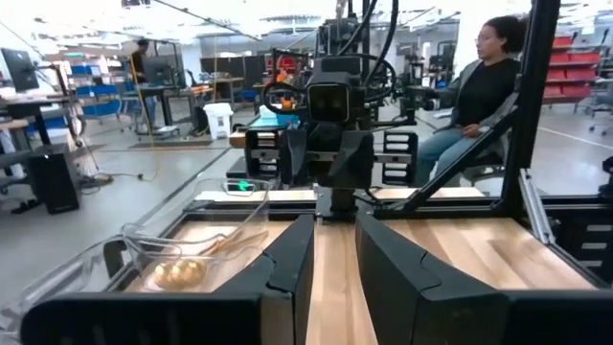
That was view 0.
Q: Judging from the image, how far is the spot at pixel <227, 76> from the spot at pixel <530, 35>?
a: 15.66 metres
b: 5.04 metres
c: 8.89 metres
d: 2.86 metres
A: b: 5.04 metres
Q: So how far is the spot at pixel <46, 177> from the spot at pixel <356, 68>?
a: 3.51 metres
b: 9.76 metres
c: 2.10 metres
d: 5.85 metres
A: a: 3.51 metres
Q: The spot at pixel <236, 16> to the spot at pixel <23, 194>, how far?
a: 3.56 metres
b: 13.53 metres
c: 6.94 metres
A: a: 3.56 metres
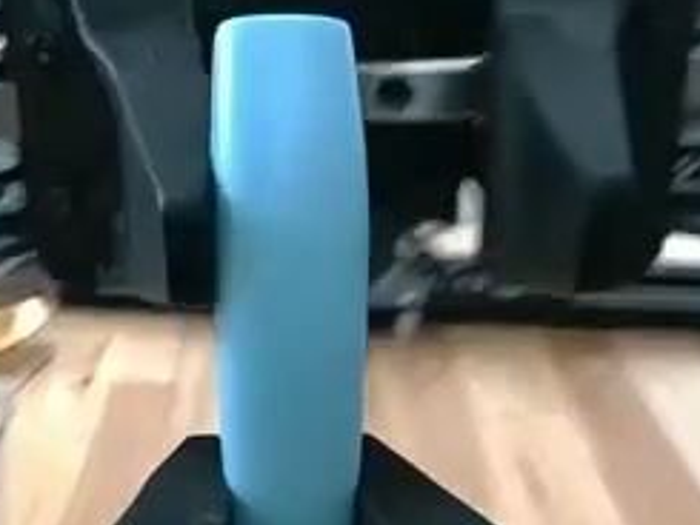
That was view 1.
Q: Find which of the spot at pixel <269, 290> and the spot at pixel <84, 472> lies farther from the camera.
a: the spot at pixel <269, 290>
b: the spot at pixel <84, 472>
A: b: the spot at pixel <84, 472>
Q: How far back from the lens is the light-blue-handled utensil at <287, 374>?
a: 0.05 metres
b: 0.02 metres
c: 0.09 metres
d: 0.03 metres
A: c: 0.09 metres
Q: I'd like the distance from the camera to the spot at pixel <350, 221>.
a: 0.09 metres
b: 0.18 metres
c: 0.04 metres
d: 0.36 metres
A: a: 0.09 metres
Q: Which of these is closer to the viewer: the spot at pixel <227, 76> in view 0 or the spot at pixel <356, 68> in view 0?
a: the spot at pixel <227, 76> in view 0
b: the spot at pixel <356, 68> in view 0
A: b: the spot at pixel <356, 68> in view 0
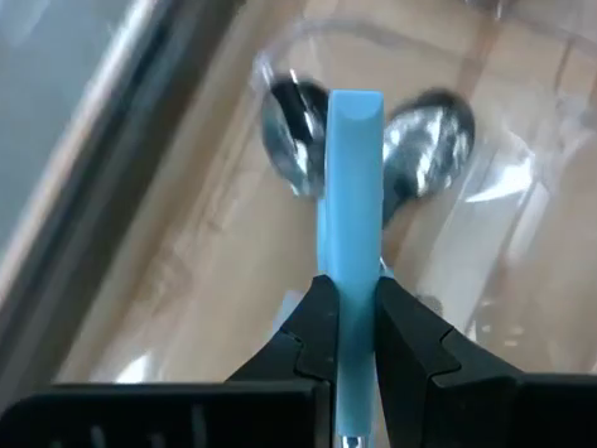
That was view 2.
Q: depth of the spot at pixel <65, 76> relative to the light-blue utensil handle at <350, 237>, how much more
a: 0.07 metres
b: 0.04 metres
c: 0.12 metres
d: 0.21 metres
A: a: 0.07 metres
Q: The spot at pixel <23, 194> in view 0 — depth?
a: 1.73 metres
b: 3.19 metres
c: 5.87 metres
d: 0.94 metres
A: b: 3.19 metres
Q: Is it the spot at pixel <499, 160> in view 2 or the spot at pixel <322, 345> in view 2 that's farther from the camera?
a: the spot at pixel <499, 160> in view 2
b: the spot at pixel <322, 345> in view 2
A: a: the spot at pixel <499, 160> in view 2
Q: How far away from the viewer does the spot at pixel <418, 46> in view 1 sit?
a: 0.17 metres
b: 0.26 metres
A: a: 0.17 metres
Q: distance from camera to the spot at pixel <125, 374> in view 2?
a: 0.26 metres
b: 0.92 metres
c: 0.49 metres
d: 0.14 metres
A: d: 0.14 metres
